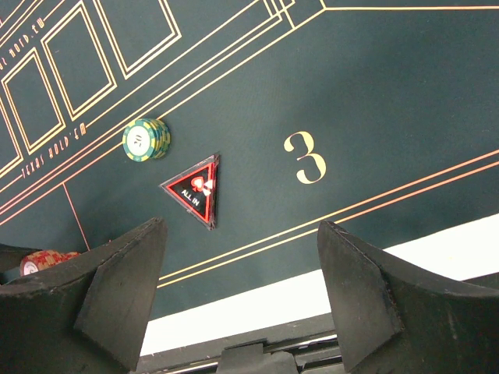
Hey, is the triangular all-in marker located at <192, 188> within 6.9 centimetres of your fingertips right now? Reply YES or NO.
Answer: NO.
